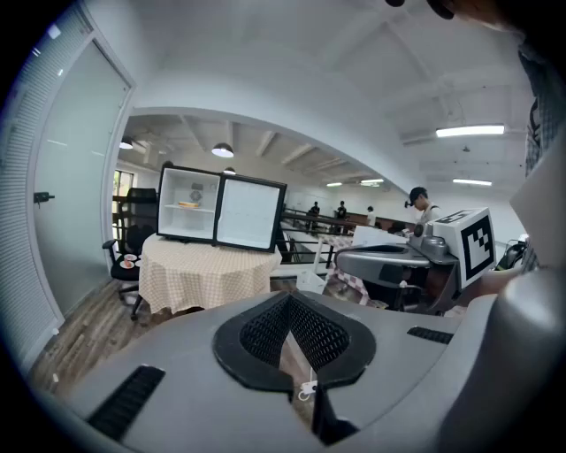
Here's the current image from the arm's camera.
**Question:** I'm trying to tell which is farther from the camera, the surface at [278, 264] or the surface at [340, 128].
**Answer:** the surface at [340, 128]

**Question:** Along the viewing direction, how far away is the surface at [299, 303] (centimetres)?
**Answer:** ~8.9 centimeters

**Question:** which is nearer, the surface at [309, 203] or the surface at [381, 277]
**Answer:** the surface at [381, 277]

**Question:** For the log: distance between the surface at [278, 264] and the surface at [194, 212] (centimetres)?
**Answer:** ~76.6 centimeters

